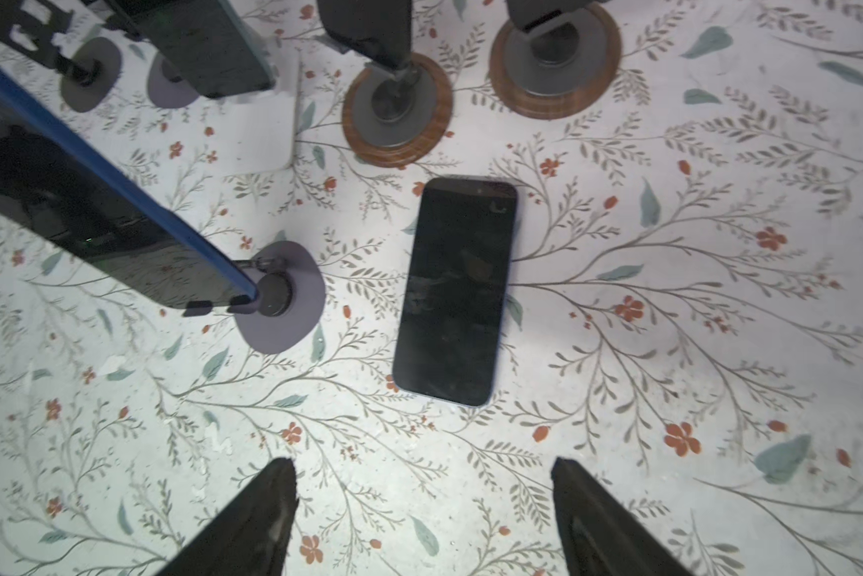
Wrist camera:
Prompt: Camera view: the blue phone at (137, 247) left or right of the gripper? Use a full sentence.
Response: Relative to my fingers, the blue phone at (137, 247) is on my left.

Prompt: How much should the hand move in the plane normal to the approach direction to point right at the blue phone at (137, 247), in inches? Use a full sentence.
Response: The gripper should go 5.5 in to the left and 1.2 in up.

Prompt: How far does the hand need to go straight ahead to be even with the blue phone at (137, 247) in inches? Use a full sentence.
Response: The approach-axis offset between the TCP and the blue phone at (137, 247) is 3.8 in.

